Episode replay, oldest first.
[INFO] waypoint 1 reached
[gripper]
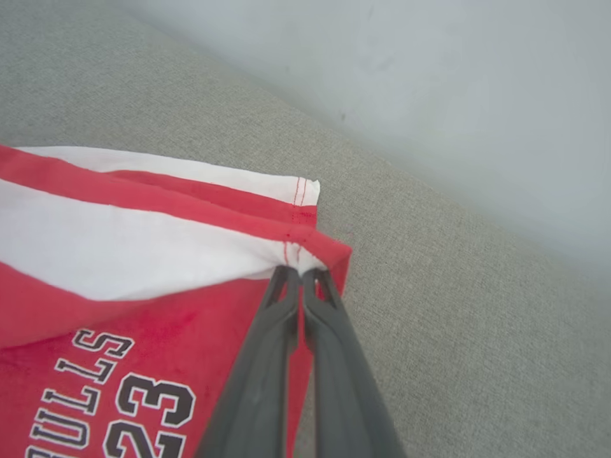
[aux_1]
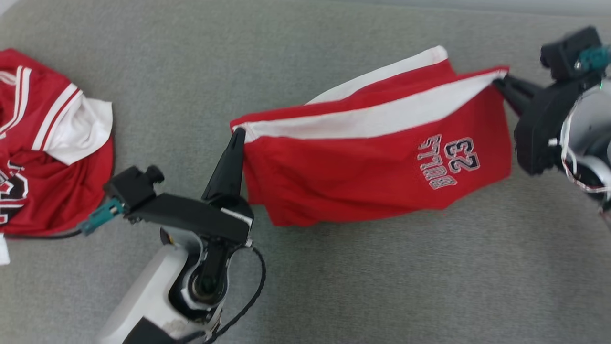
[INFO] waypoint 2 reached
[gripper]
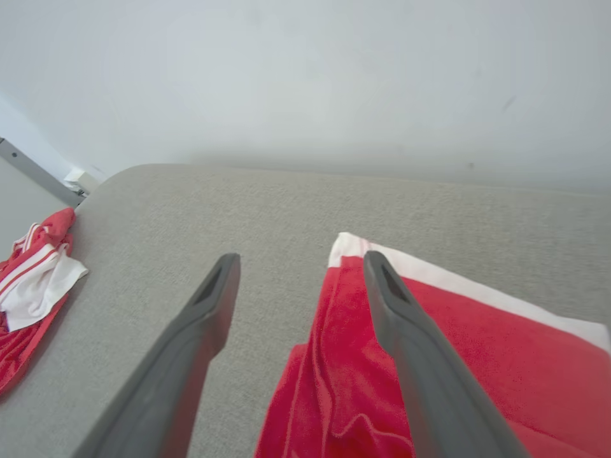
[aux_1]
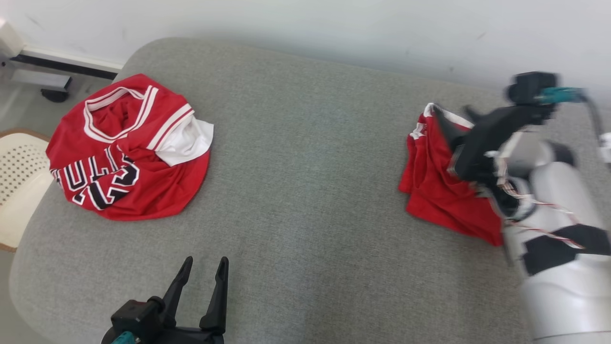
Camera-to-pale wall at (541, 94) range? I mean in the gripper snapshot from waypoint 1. 10.9 inches.
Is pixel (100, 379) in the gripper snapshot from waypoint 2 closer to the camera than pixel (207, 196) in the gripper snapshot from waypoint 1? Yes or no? No.
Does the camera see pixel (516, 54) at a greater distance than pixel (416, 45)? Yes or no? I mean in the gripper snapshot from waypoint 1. No.
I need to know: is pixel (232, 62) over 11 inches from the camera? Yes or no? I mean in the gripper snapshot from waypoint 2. Yes.
